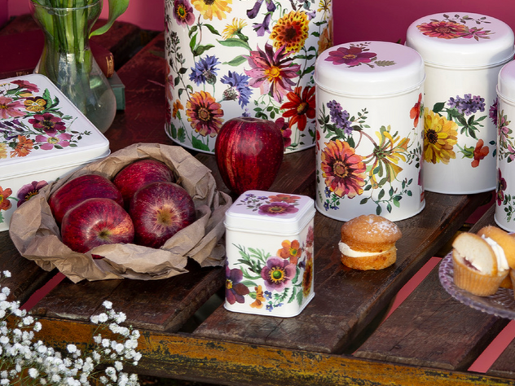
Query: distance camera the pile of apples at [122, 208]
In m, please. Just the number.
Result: 1.602
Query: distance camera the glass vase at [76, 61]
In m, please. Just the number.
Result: 1.815
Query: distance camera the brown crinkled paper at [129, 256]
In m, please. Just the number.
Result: 1.565
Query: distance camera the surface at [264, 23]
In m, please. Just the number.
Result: 1.752
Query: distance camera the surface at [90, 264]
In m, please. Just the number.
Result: 1.575
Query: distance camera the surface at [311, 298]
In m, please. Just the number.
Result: 1.577
